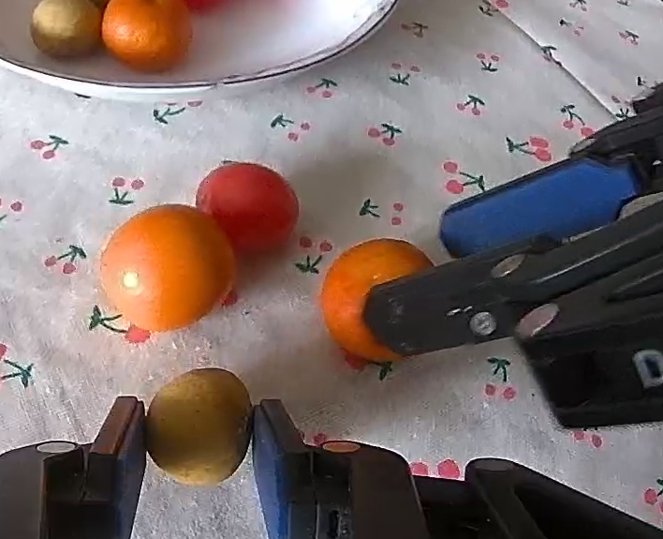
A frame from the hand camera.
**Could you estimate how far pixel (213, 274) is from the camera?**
17.6 centimetres.

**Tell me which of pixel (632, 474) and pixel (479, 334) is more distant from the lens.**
Pixel (632, 474).

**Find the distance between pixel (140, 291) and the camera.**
17.0 centimetres.

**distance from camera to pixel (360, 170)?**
23.5 centimetres.

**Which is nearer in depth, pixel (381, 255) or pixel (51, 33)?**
Pixel (381, 255).

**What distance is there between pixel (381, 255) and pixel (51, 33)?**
13.9 centimetres.

